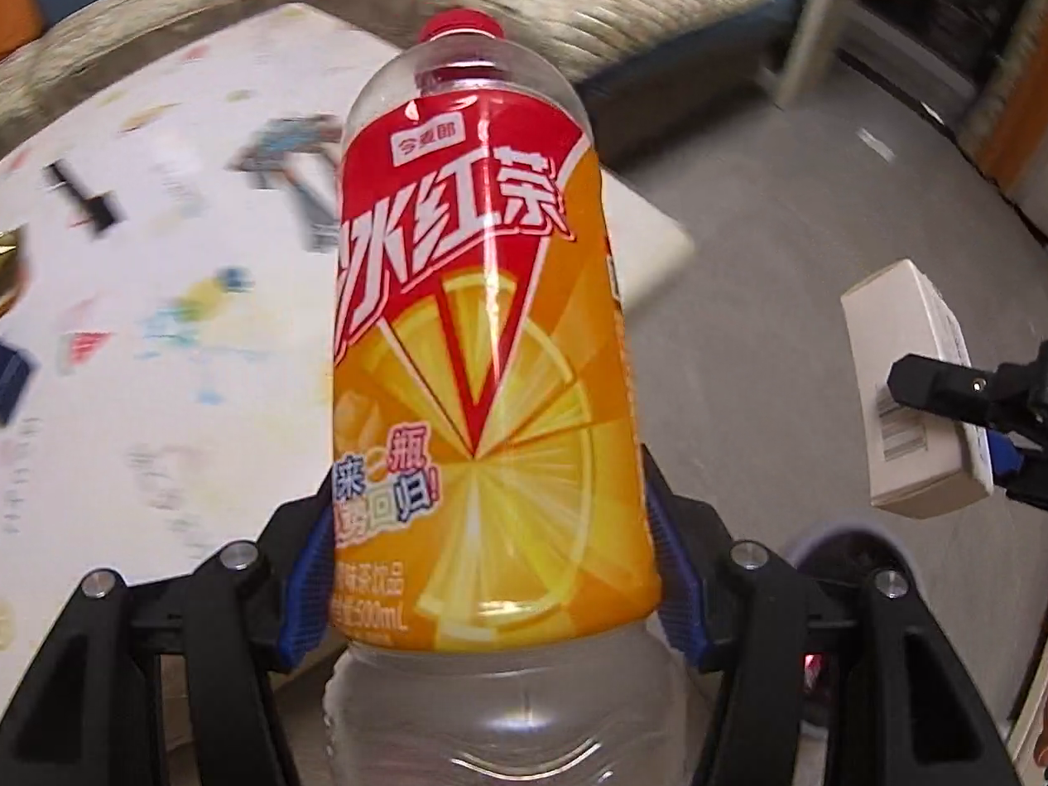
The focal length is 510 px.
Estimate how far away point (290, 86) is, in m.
0.440
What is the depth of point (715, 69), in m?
1.042
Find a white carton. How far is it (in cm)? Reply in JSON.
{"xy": [927, 463], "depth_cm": 12.0}
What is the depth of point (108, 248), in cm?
31.3
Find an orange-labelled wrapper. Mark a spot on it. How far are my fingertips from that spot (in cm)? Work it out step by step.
Where the fingertips would meet: at (496, 469), depth ≈ 13.1 cm
Orange-labelled wrapper: at (485, 474), depth ≈ 8.2 cm
Forward = object depth - fingertip depth = 8.2 - 13.1 = -4.9 cm
Right of the fingertips ≈ -0.2 cm
Down from the fingertips ≈ -1.2 cm
Straight-line distance = √(forward² + right² + down²) = √((-4.9)² + (-0.2)² + (-1.2)²) = 5.0 cm
